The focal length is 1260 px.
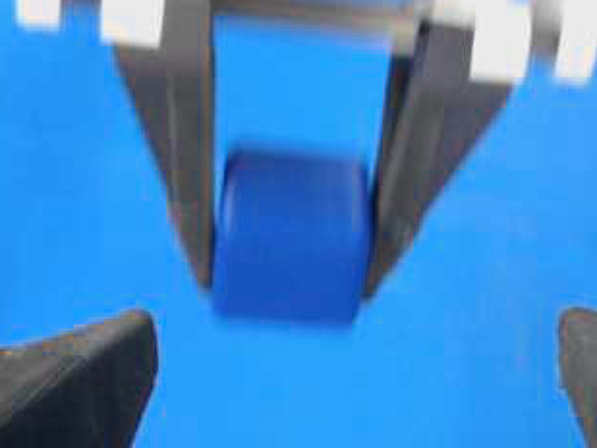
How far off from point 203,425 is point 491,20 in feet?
0.822

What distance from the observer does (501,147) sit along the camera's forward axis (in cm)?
61.0

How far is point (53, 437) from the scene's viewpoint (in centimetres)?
12.0

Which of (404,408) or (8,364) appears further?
(404,408)

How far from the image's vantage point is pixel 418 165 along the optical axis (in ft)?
0.869

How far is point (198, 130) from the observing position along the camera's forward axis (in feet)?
0.853

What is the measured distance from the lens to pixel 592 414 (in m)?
0.143

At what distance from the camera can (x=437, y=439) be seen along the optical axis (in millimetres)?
469

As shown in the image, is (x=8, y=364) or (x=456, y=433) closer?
(x=8, y=364)

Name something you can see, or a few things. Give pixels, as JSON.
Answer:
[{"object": "block", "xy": [288, 234]}]

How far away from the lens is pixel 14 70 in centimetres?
61.3

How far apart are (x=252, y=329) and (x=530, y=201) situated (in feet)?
0.519

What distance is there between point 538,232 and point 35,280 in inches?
8.73

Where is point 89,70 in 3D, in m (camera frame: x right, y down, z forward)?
(-0.101, -0.074, 0.620)

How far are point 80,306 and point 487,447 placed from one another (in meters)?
0.169

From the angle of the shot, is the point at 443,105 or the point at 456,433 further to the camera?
the point at 456,433

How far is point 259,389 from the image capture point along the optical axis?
1.573 feet

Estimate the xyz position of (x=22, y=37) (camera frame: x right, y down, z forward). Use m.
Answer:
(-0.136, -0.092, 0.634)
